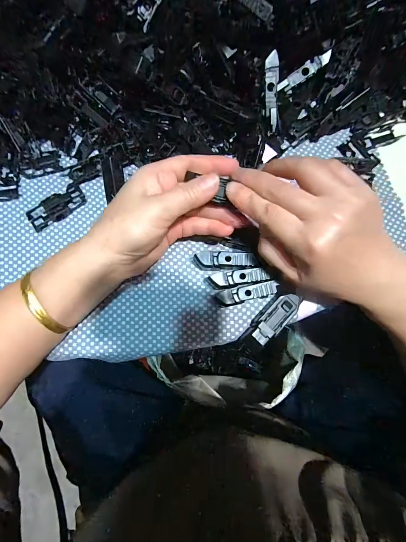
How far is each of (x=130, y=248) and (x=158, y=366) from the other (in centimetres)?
33.3

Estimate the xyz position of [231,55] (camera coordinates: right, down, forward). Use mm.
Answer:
(26, -197, 248)

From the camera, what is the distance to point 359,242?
17.9 centimetres

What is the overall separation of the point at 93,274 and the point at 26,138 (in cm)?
17.4

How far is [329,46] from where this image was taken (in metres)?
0.26

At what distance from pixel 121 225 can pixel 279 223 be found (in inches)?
4.26

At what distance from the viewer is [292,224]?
180 millimetres

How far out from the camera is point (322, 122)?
0.27 meters

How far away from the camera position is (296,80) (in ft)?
0.89

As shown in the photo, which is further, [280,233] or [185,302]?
[185,302]

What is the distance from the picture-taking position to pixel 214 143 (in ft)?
0.87

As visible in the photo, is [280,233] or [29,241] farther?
[29,241]

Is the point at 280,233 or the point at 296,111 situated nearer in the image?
the point at 280,233

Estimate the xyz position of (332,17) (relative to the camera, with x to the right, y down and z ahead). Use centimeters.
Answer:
(11.9, -23.3, 25.0)

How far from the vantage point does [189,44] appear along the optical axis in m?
0.25

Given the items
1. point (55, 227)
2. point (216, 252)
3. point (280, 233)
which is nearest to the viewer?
point (280, 233)

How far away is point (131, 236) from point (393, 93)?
30.8cm

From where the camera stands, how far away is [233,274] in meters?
0.23

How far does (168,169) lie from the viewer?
0.681 feet

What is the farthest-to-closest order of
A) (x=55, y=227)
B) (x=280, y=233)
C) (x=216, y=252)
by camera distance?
(x=55, y=227), (x=216, y=252), (x=280, y=233)

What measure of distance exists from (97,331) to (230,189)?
0.17m

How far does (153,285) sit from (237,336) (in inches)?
3.54

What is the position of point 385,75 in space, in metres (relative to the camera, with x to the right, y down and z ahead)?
(0.186, -0.200, 0.278)
